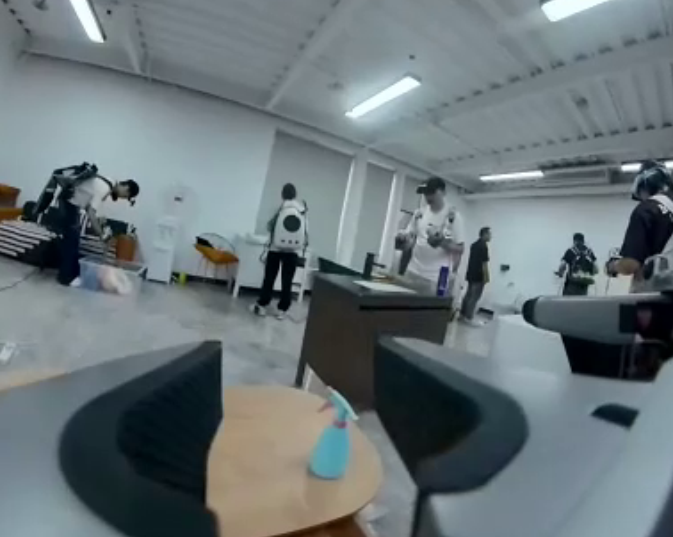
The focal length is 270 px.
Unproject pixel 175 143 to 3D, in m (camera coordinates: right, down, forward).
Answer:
(-2.120, -1.612, 2.894)

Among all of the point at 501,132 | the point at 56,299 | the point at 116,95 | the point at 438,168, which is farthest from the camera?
the point at 438,168

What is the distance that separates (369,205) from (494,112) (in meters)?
2.476

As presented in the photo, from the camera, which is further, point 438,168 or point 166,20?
point 438,168

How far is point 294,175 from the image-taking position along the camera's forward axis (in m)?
3.935

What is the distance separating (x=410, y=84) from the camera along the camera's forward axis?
2113mm

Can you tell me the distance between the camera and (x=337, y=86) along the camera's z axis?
2340 millimetres

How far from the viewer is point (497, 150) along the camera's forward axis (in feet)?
12.805

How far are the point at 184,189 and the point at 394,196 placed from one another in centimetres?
359.8

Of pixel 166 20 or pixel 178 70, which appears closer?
pixel 166 20

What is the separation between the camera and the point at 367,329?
134.8 centimetres

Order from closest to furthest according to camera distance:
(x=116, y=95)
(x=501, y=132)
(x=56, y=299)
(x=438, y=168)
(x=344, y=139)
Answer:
(x=56, y=299) → (x=116, y=95) → (x=501, y=132) → (x=344, y=139) → (x=438, y=168)

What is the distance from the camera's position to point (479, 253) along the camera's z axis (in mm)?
4104

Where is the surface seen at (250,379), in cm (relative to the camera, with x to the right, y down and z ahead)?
(-51.3, 70.4, 160.2)

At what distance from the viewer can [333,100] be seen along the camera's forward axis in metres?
3.212

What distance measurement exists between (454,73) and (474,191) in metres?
3.334

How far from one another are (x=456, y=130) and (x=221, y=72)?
3410mm

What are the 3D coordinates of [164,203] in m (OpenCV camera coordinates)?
(-2.139, -0.755, 2.874)

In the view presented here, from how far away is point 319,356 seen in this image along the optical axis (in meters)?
1.511

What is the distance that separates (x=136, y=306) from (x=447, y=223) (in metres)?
2.707

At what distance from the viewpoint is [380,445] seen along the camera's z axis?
4.160 ft

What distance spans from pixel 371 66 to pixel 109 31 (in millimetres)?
3073

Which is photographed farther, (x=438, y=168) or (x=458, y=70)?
(x=438, y=168)
